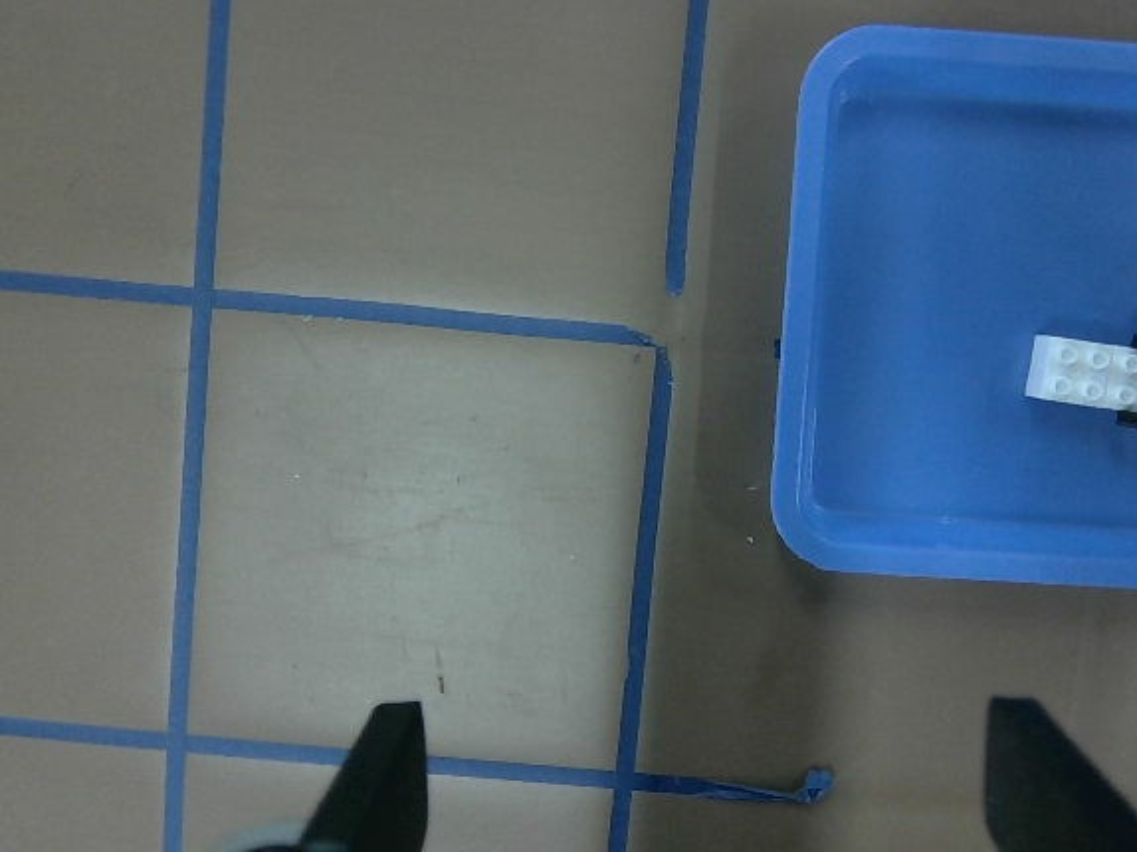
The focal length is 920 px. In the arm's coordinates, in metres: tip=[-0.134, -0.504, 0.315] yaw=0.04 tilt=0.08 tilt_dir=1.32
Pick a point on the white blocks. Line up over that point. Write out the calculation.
White blocks: at (1100, 371)
Where the gripper would land: (653, 468)
Offset right in the picture ≈ 0.225 m
Offset up in the picture ≈ 0.048 m
Picture right, in the arm's axes = (cos(yaw), sin(yaw)) = (cos(0.04), sin(0.04)) = (0.999, 0.040)
Picture up, in the arm's axes = (-sin(yaw), cos(yaw)) = (-0.040, 0.999)
Move = offset right * picture right + offset up * picture up = 0.225 * (0.999, 0.040) + 0.048 * (-0.040, 0.999) = (0.223, 0.057) m
Target = tip + move = (-0.134, -0.504) + (0.223, 0.057) = (0.089, -0.447) m
Length of the move = sqrt(0.223^2 + 0.057^2) = 0.230 m
Lined up before the move (within 0.02 m)? 0.230 >= 0.02, so no
